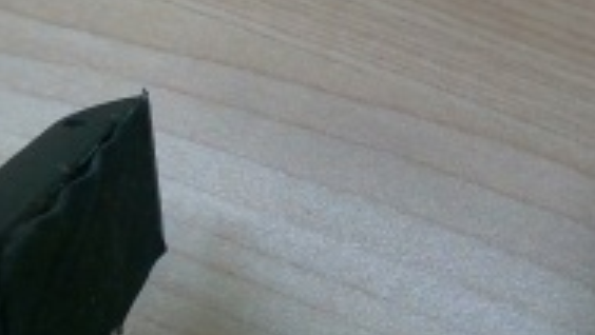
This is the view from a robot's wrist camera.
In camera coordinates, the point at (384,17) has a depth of 13 cm.
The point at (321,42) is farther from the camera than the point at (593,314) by 2 cm.
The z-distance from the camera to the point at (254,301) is 12 cm.
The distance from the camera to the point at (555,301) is 11 cm.
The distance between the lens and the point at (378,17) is 13 cm.
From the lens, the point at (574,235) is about 11 cm away.
